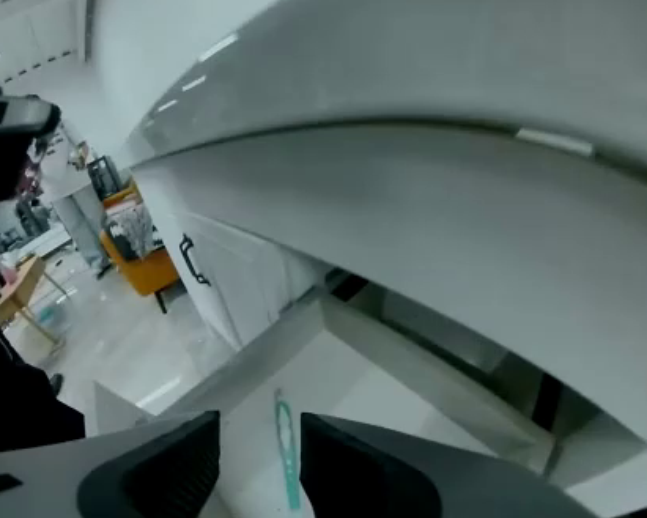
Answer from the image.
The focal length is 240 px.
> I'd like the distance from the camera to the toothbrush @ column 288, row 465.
Approximately 16 cm.
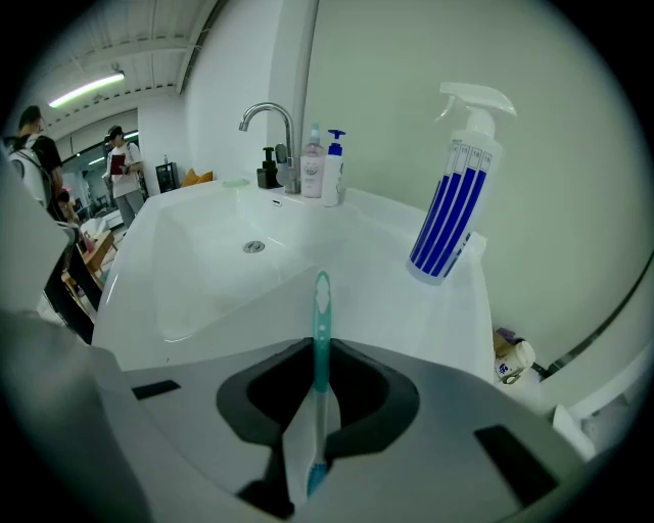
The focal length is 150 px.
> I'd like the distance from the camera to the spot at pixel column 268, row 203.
Approximately 47 cm.
